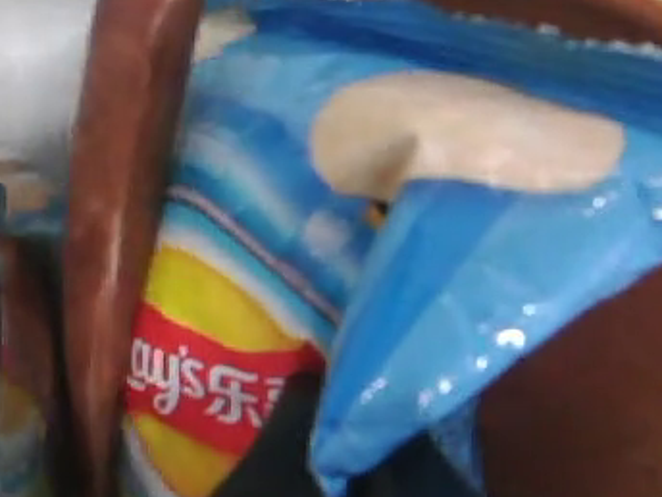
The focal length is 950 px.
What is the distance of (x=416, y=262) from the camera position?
0.311ft

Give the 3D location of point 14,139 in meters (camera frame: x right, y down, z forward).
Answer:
(-0.064, -0.022, 0.191)

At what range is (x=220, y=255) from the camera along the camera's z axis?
0.380ft

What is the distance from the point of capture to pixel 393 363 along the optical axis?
0.303 ft

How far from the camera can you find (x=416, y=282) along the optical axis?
94 millimetres

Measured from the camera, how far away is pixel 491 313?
0.303 ft

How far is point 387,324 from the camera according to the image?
0.09 metres

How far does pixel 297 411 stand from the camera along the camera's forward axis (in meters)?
0.10

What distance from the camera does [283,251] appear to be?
111 mm

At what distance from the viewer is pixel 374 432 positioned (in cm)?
9.2

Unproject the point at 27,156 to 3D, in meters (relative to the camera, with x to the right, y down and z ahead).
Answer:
(-0.062, -0.019, 0.192)

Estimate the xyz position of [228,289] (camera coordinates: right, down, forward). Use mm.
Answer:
(-13, 5, 115)
